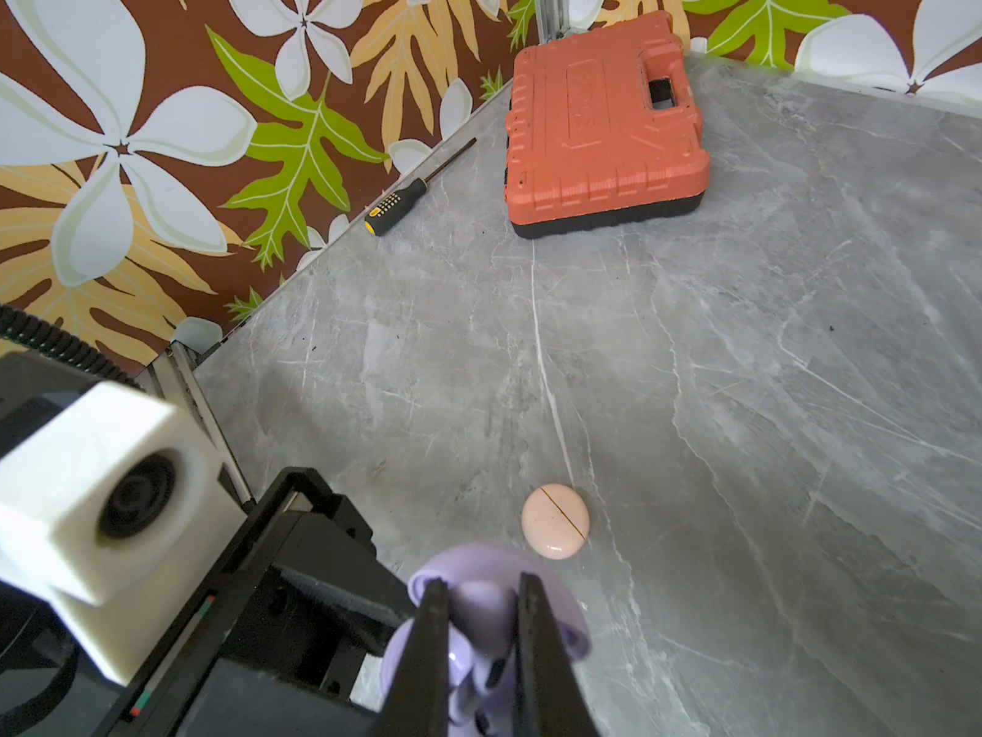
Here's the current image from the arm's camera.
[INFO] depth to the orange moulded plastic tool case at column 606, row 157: 0.404 m
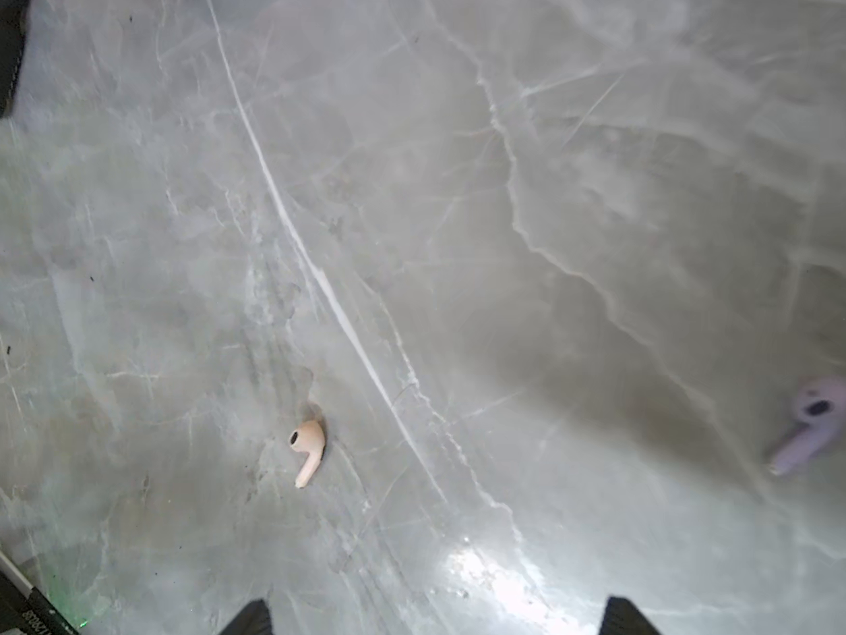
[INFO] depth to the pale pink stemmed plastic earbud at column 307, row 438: 0.214 m
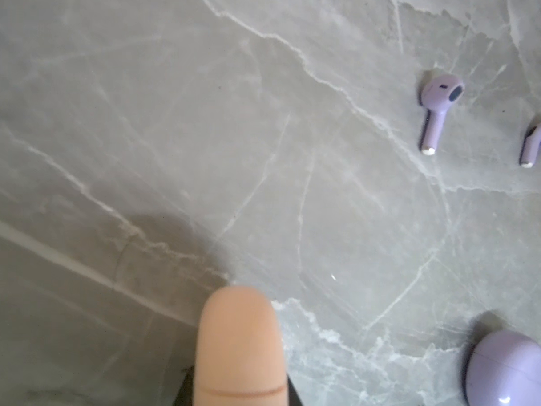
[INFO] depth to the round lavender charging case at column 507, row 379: 0.147 m
